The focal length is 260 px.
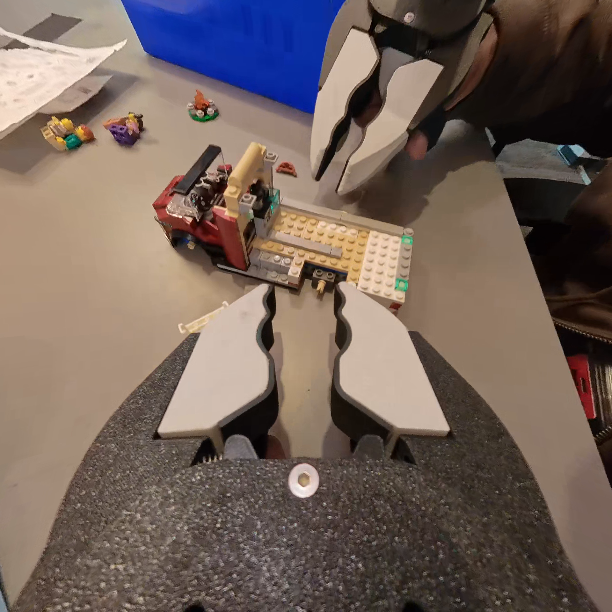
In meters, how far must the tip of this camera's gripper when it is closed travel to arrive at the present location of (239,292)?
0.069

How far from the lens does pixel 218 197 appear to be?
0.579ft

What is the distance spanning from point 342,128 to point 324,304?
12.7 cm

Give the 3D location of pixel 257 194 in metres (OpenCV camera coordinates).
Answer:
(-0.031, -0.072, 0.165)

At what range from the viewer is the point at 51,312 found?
176mm

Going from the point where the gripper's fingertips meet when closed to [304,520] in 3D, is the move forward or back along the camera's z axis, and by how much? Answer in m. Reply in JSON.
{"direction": "back", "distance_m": 0.099}

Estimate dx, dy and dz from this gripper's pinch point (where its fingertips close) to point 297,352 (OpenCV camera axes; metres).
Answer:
(-0.005, 0.041, 0.030)

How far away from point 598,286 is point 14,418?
0.408 m

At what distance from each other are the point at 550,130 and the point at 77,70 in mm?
490

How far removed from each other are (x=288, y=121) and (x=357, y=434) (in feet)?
1.098

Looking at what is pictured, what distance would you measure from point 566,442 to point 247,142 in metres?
0.361

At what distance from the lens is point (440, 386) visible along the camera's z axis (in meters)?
0.073

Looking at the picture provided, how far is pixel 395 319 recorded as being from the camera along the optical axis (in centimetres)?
9.9

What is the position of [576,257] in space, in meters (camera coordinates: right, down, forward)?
(0.221, -0.039, 0.209)

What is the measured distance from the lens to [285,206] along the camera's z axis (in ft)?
0.651

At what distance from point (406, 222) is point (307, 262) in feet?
0.371

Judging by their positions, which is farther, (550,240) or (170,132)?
(550,240)

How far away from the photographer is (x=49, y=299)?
0.179 meters

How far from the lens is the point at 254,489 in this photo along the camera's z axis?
0.159 feet

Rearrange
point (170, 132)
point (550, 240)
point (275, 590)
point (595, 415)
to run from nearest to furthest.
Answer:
point (275, 590)
point (595, 415)
point (170, 132)
point (550, 240)

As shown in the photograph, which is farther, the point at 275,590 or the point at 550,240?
the point at 550,240

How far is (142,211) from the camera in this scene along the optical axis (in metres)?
0.221

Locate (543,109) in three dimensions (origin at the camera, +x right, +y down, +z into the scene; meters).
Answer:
(0.222, -0.183, 0.240)

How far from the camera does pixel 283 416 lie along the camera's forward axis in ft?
0.510

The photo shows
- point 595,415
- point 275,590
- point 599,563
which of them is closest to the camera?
point 275,590

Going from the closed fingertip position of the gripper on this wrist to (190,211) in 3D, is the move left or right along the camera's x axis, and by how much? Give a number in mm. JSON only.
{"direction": "left", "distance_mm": 75}
